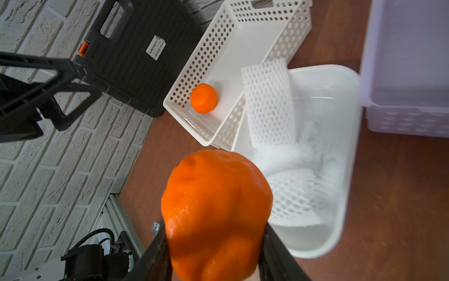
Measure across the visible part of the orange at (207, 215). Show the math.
Real size ~ 5.4 cm
Edges: (162, 215), (269, 215)
Size in pixels = 269 - 162 = 107 px
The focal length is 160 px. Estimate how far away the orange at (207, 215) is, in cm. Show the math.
Distance from the camera = focal length * real size / size in pixels = 160 * 5.4 / 107 = 8.1 cm
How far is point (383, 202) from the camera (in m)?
0.194
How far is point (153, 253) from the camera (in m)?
0.070
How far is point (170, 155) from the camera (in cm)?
49.5
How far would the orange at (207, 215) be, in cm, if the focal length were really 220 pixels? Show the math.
Distance from the camera = focal length * real size / size in pixels = 220 * 5.4 / 107 = 11.1 cm
